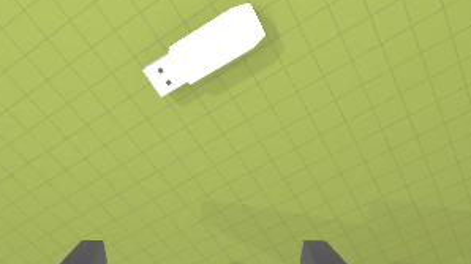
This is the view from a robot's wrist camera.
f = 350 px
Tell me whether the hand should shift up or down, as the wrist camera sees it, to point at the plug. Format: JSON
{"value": "up"}
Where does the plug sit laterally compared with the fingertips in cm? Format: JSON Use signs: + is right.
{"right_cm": 0.1}
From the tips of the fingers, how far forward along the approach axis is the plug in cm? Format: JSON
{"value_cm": 3.2}
